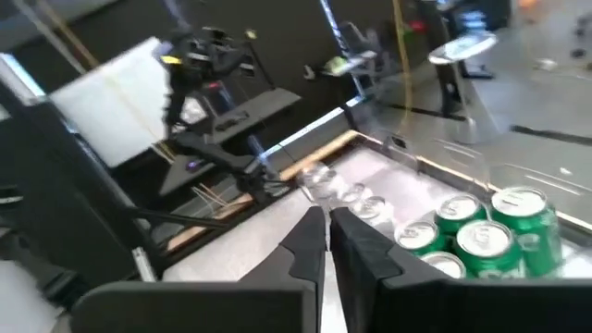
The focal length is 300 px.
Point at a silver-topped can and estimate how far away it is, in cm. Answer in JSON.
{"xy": [442, 260], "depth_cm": 34.3}
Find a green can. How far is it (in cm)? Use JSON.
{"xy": [523, 211], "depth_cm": 34.6}
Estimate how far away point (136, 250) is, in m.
0.843
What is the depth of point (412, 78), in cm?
354.8
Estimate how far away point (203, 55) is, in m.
0.643
